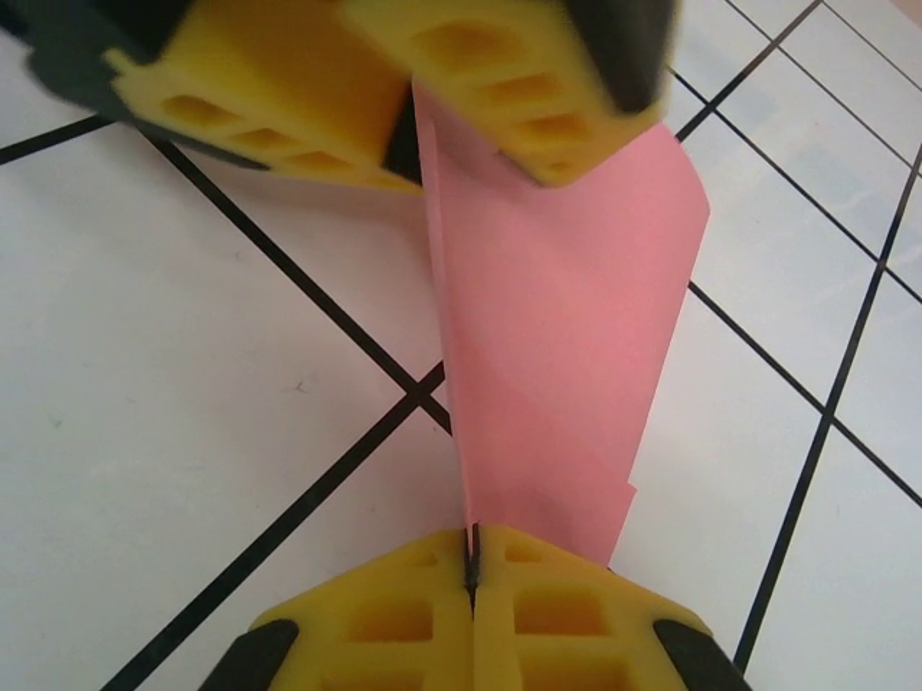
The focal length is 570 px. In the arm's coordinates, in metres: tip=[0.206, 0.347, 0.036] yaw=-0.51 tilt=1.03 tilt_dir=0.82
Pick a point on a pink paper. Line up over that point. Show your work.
Pink paper: at (562, 284)
Where the gripper would land: (422, 584)
Gap right in the image: about 0.027 m
Gap up in the image: about 0.068 m
Image right, in the arm's axes = (cos(yaw), sin(yaw)) = (cos(-0.51), sin(-0.51)) = (0.873, -0.488)
Image up, in the arm's axes = (-sin(yaw), cos(yaw)) = (0.488, 0.873)
Move = gap right * image right + gap up * image up = 0.027 * (0.873, -0.488) + 0.068 * (0.488, 0.873) = (0.057, 0.046) m
New position = tip + move = (0.206, 0.347) + (0.057, 0.046) = (0.263, 0.393) m
Distance to move = sqrt(0.057^2 + 0.046^2) = 0.073 m
Already lined up (within 0.02 m)? 0.073 >= 0.02, so no
